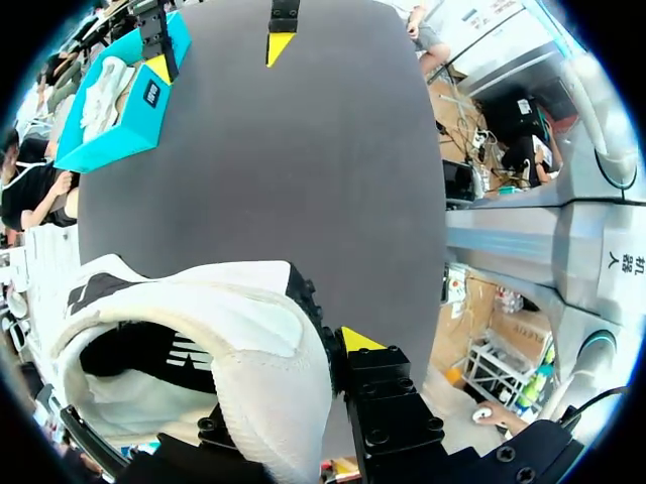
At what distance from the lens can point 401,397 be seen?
0.189 feet

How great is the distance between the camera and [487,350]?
4.440ft

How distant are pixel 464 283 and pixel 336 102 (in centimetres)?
108.8

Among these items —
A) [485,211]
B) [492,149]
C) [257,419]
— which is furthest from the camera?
[492,149]

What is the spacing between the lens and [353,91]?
0.38m

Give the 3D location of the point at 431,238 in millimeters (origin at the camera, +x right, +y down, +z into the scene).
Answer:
(247, -19, 434)

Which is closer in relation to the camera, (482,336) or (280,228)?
(280,228)

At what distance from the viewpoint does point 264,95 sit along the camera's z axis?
34.9 centimetres

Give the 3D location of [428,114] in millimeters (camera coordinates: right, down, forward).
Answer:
(266, -329, 407)

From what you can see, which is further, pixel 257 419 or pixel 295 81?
pixel 295 81

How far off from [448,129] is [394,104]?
1293mm

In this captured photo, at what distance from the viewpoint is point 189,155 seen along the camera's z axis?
0.34m

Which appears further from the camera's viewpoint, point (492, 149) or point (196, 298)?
point (492, 149)

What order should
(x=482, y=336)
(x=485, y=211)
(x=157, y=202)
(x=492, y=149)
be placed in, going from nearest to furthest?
(x=157, y=202), (x=485, y=211), (x=492, y=149), (x=482, y=336)

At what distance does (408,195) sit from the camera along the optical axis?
0.42 meters

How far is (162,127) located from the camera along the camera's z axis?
12.41 inches

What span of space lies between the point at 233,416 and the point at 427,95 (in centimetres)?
64.7

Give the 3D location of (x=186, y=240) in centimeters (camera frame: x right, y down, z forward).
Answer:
(-26.1, -1.2, 35.3)

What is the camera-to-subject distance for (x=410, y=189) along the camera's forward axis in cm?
41.5

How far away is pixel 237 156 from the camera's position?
0.35 metres

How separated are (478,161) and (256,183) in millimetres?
1799

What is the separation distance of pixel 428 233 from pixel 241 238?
0.39 metres

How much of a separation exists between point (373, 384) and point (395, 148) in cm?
44.6
